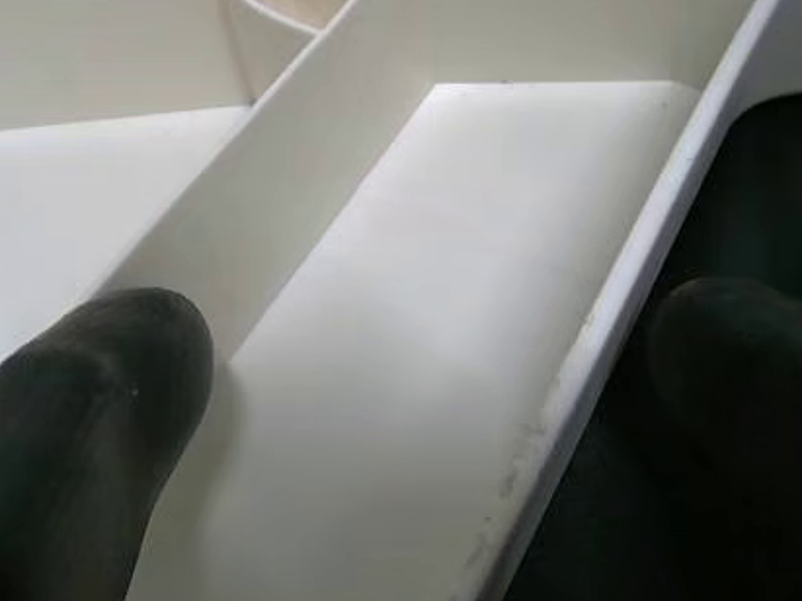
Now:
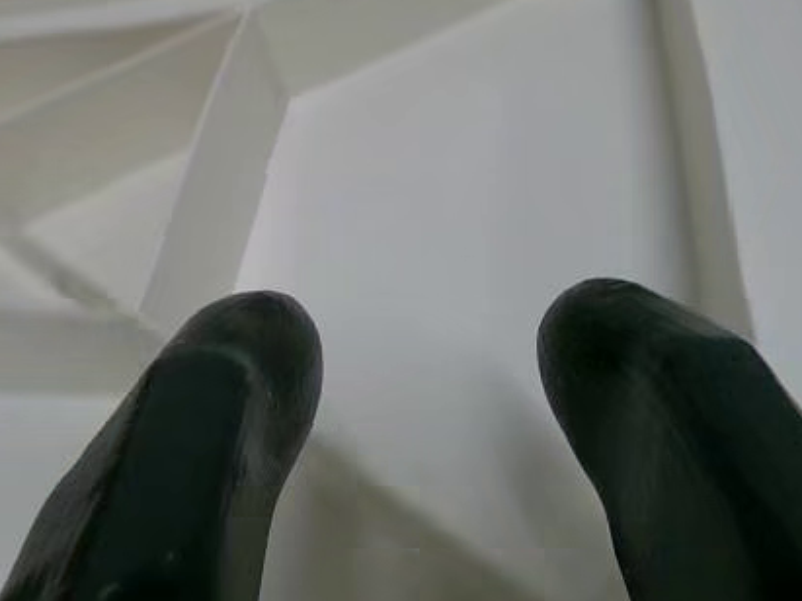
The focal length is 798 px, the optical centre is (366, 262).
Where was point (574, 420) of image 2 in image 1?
on the gripper
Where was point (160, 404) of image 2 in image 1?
on the gripper
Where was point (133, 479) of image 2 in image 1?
on the gripper
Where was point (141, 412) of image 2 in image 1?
on the gripper
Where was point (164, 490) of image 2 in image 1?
on the gripper
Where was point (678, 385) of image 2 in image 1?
on the gripper
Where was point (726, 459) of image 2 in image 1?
on the gripper
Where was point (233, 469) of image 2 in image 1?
on the gripper
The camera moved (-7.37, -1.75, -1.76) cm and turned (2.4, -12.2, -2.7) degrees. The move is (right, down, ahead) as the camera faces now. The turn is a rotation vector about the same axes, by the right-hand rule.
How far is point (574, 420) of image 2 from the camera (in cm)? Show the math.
In image 1: it moves with the camera, so can't triangulate
Depth by eye ≈ 9.3 cm
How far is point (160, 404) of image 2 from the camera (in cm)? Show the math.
In image 1: it moves with the camera, so can't triangulate
Depth by eye ≈ 6.8 cm
